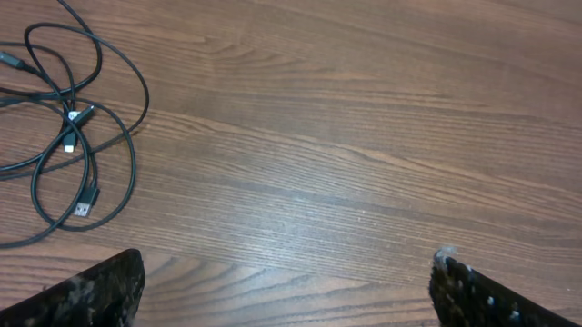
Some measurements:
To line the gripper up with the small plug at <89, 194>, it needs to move twenty-one centimetres left.
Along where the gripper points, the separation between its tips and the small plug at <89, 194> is eighteen centimetres.
